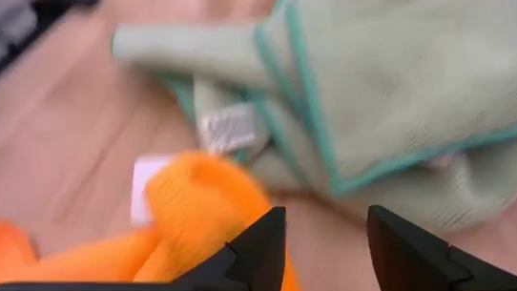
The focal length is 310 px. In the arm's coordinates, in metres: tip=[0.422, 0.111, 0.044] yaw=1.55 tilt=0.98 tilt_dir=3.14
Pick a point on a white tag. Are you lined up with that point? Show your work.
White tag: pixel (230, 127)
Going straight down, the gripper lands at: (321, 263)
Offset right in the picture ≈ -0.045 m
Offset up in the picture ≈ 0.061 m
Picture right, in the arm's axes = (cos(yaw), sin(yaw)) = (cos(1.55), sin(1.55)) = (0.021, 1.000)
Picture up, in the arm's axes = (-sin(yaw), cos(yaw)) = (-1.000, 0.021)
Move = offset right × picture right + offset up × picture up = -0.045 × (0.021, 1.000) + 0.061 × (-1.000, 0.021) = (-0.062, -0.044) m
Goal = tip + move = (0.422, 0.111) + (-0.062, -0.044) = (0.360, 0.067) m
Length of the move = √((-0.062)² + (-0.044)²) = 0.076 m
Lined up (within 0.02 m)? 0.076 ≥ 0.02, so no
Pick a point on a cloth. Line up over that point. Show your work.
Cloth: pixel (405, 78)
Going straight down, the gripper lands at: (321, 263)
Offset right in the picture ≈ 0.039 m
Offset up in the picture ≈ 0.064 m
Picture right, in the arm's axes = (cos(yaw), sin(yaw)) = (cos(1.55), sin(1.55)) = (0.021, 1.000)
Picture up, in the arm's axes = (-sin(yaw), cos(yaw)) = (-1.000, 0.021)
Move = offset right × picture right + offset up × picture up = 0.039 × (0.021, 1.000) + 0.064 × (-1.000, 0.021) = (-0.063, 0.040) m
Goal = tip + move = (0.422, 0.111) + (-0.063, 0.040) = (0.359, 0.151) m
Length of the move = √((-0.063)² + 0.040²) = 0.075 m
Lined up before moving (within 0.02 m)? 0.075 ≥ 0.02, so no
